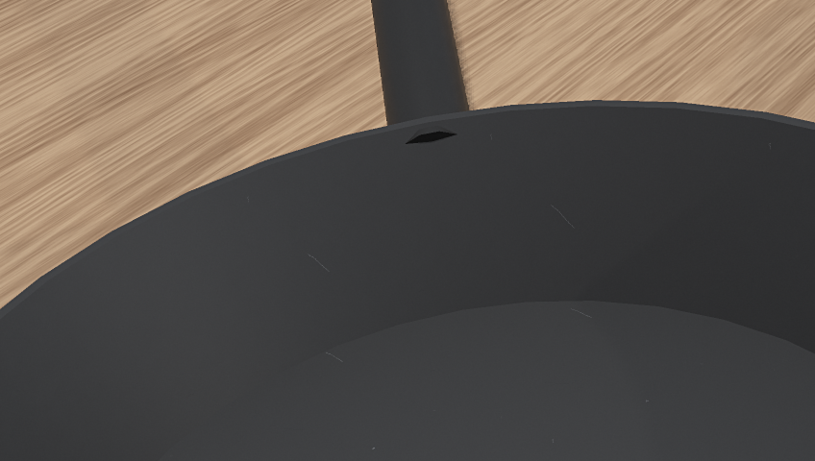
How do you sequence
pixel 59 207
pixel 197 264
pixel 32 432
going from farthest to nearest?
pixel 59 207, pixel 197 264, pixel 32 432

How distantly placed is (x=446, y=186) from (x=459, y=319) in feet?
0.108

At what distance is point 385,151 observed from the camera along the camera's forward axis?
1.081 ft

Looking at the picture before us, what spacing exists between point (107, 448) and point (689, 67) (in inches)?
8.99

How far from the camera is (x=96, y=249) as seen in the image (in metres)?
0.306

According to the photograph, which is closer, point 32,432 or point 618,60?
point 32,432

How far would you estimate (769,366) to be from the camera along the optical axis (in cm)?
29.4

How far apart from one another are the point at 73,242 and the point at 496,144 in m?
0.145

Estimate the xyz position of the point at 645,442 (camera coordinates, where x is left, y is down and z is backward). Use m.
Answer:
(-0.050, 0.045, -0.281)

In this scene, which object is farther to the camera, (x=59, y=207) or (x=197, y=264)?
(x=59, y=207)

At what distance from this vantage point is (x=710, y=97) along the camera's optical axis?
1.339 feet

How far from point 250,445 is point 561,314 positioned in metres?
0.081

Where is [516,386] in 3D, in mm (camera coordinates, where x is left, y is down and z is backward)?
(-25, 36, -303)

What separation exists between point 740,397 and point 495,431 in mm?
53

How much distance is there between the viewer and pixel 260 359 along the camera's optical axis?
1.054ft

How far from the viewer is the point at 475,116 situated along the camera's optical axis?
1.078 feet

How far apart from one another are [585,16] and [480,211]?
0.544 feet

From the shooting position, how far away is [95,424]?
0.295m

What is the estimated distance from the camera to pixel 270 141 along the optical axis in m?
0.434

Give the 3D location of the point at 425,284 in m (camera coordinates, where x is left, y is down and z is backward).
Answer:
(-0.004, 0.014, -0.331)

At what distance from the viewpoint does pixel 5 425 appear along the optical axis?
0.280 metres

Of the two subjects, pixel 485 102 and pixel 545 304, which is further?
pixel 485 102

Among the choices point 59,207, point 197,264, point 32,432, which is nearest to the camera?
point 32,432
